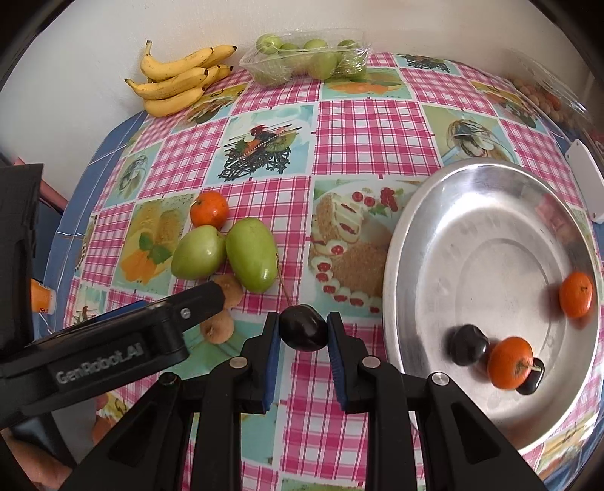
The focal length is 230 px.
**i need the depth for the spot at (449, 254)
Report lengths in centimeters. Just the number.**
15.0

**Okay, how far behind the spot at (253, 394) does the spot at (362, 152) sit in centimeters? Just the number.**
13.2

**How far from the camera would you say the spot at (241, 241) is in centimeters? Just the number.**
15.6

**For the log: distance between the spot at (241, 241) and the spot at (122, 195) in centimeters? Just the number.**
28.4

